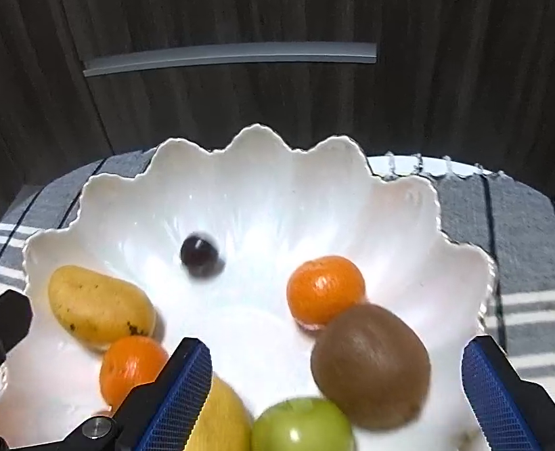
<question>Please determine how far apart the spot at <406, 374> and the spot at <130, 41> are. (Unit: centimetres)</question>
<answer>Looks like 75.3 centimeters.</answer>
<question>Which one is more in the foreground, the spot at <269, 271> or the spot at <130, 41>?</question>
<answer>The closer one is the spot at <269, 271>.</answer>
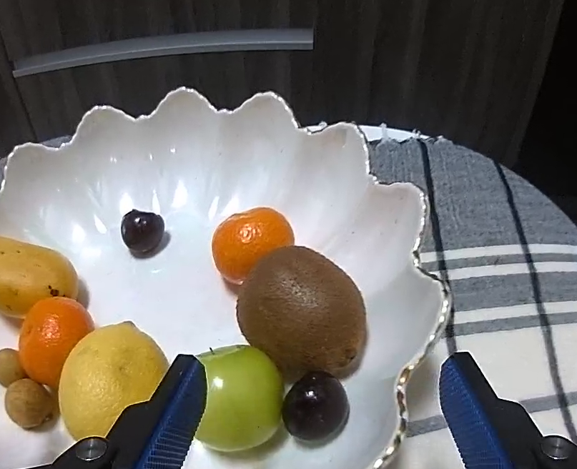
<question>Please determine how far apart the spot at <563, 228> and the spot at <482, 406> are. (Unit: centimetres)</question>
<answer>Looks like 26.3 centimeters.</answer>
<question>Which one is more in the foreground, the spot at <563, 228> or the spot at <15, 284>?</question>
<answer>The closer one is the spot at <15, 284>.</answer>
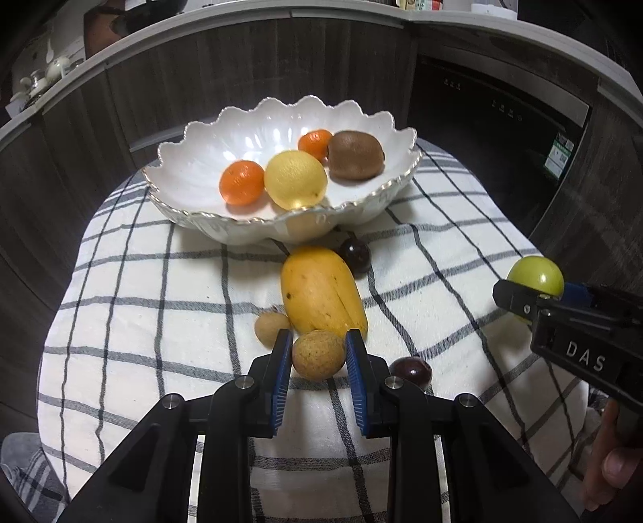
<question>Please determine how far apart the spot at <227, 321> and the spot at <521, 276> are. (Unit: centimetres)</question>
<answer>Looks like 20.4 centimeters.</answer>
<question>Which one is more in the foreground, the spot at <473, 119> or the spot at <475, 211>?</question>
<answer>The closer one is the spot at <475, 211>.</answer>
